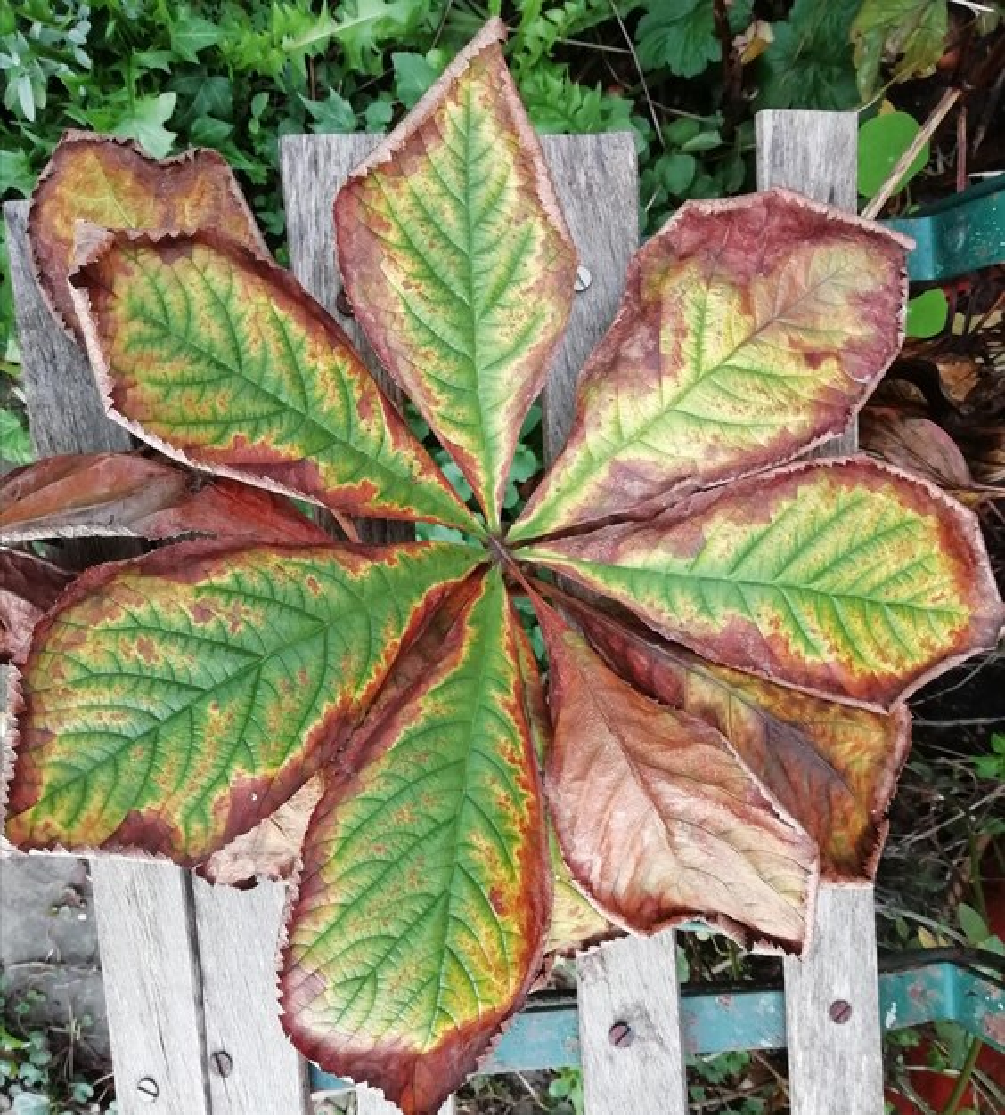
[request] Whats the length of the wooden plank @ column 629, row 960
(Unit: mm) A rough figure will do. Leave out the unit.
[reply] 495
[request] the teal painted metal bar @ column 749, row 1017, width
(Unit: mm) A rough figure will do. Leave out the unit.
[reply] 29
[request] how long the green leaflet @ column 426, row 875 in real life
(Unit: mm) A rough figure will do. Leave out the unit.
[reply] 205
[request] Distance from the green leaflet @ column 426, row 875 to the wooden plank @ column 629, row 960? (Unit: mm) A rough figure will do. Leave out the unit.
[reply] 231
